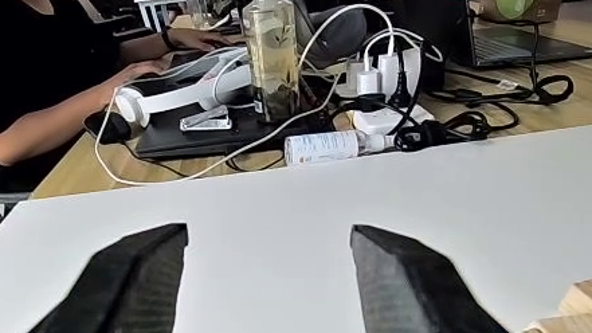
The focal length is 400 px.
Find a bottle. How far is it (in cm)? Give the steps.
Location: (267, 18)
Edge pixels: (250, 50), (296, 48)
Apparent size = √((296 - 250)² + (50 - 48)²) = 46 px
True size ≈ 6.0 cm
Depth = focal length · true size / apparent size = 400 · 6.0 / 46 = 52.2 cm
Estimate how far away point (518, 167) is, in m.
0.451
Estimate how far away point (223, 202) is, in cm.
45.8
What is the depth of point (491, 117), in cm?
59.8
